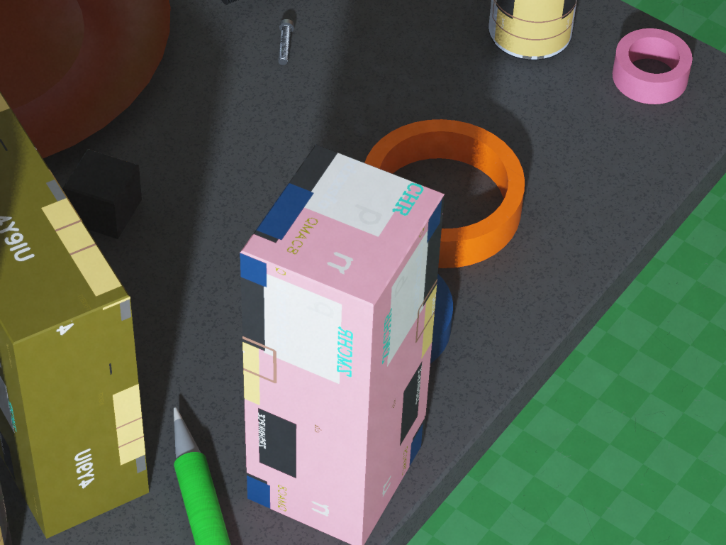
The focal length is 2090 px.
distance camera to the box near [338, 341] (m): 0.97
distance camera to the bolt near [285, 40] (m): 1.32
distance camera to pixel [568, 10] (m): 1.30
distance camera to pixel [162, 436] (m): 1.13
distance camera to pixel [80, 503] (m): 1.08
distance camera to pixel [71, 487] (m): 1.07
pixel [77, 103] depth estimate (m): 1.27
